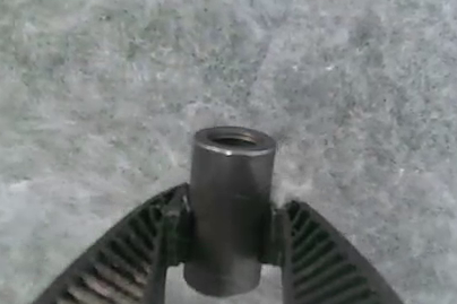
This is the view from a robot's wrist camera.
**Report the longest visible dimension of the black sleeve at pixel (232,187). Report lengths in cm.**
Approx. 4.1 centimetres

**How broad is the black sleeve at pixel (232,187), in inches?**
Approx. 0.8 inches

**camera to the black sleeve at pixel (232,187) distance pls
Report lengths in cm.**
Approx. 11.6 centimetres

